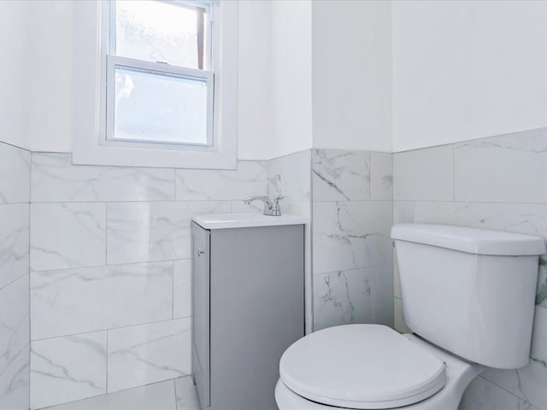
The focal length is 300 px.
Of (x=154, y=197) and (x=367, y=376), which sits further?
(x=154, y=197)

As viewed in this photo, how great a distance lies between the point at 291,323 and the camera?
1.25 m

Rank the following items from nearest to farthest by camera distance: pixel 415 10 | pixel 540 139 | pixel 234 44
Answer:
pixel 540 139
pixel 415 10
pixel 234 44

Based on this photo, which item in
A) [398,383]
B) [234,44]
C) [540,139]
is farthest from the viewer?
[234,44]

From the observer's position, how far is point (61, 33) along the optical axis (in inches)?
53.1

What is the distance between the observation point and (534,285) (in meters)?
0.89

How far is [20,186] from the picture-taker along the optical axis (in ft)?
3.92

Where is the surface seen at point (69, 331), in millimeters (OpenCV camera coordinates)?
(-908, 565, 1347)

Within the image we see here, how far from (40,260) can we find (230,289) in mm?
871

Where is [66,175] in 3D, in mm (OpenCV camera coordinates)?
(-922, -131, 1345)

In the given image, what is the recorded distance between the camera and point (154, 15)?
1579 mm

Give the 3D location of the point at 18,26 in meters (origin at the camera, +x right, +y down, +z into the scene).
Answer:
(-0.99, -0.70, 1.18)

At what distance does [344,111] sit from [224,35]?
2.67 feet

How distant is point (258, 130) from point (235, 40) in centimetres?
49

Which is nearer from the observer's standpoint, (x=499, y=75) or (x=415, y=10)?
(x=499, y=75)

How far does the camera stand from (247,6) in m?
1.67

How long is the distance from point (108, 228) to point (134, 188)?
0.72ft

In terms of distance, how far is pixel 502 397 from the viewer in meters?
1.01

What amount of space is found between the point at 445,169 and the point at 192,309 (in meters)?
1.31

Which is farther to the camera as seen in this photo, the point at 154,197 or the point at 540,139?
the point at 154,197

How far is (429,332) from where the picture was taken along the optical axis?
1.01m

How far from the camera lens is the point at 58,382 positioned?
4.36ft

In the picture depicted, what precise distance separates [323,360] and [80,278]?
1140 mm
